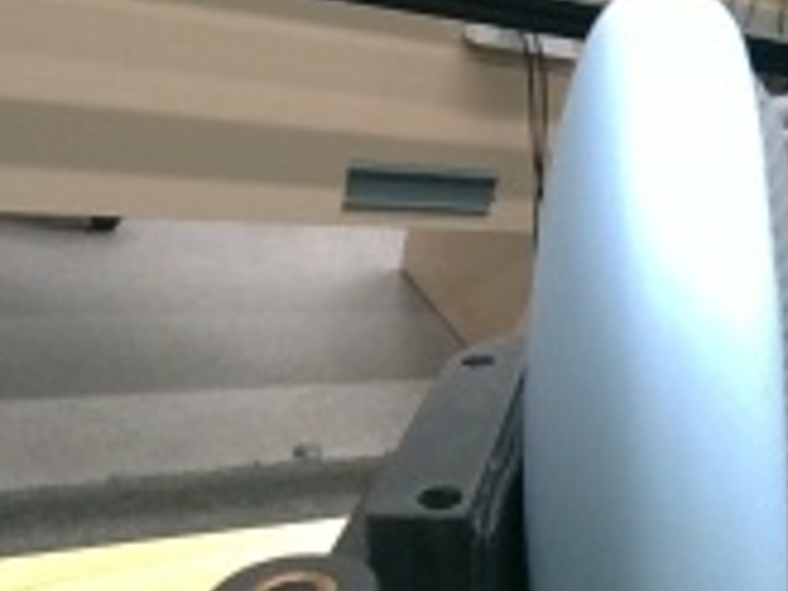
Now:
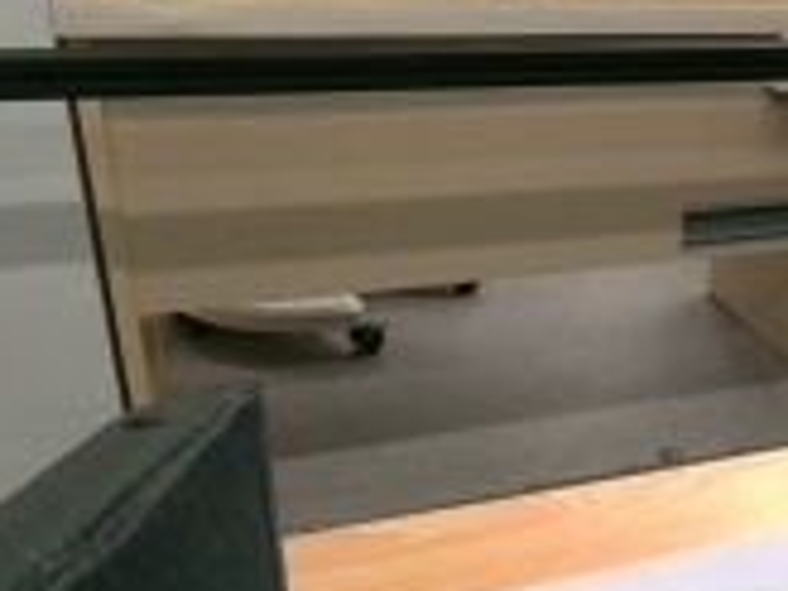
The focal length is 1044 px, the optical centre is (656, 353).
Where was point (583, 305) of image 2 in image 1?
[249, 262]
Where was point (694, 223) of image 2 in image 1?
[360, 184]
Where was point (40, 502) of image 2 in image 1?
on the gripper
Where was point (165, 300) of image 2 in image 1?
out of view
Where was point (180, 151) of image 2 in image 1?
out of view
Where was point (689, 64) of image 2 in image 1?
out of view
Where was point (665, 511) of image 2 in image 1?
out of view
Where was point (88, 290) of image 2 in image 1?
out of view
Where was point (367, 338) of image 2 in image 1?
out of view
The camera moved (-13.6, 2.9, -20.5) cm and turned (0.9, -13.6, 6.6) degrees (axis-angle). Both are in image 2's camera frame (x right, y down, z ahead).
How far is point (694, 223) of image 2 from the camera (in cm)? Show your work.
In image 1: (360, 184)
Lens distortion: small
Corrected for the turn = (360, 184) rotated by (-0.9, 13.6, -6.6) degrees = (600, 227)
Shift in x = 600 - 694 = -94 px
Pixels from centre = 600 - 656 = -56 px
Depth = (focal length * move right - pixels from centre * move ahead) / shift = (1044 * (-13.6) - (-56) * (-20.5)) / (-94) = (-14198.4 - 1148) / (-94) = -15346.4 / (-94) = 163.3 cm
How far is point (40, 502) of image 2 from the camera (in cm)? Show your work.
In image 1: it moves with the camera, so can't triangulate
Depth: about 7.0 cm
